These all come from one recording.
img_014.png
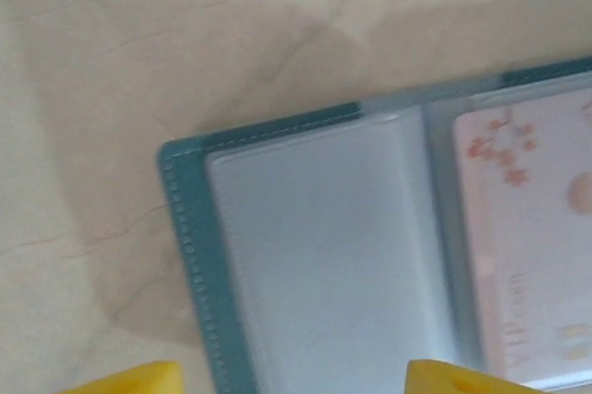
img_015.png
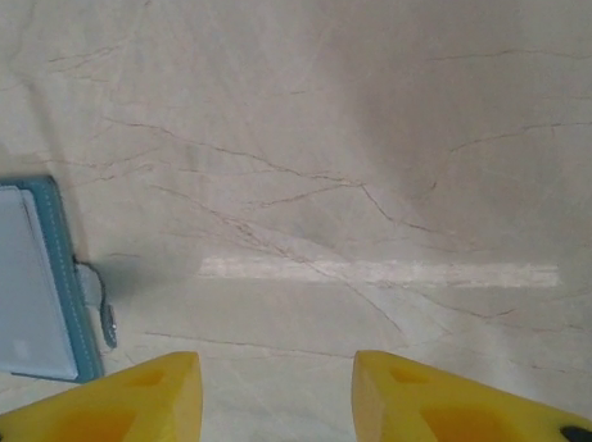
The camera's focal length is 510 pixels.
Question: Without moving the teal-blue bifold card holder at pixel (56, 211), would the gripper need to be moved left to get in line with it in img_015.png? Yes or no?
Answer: Yes.

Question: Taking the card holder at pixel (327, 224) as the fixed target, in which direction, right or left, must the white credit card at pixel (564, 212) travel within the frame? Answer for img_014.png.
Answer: Left.

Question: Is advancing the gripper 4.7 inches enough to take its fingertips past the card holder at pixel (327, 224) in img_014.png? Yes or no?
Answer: Yes.

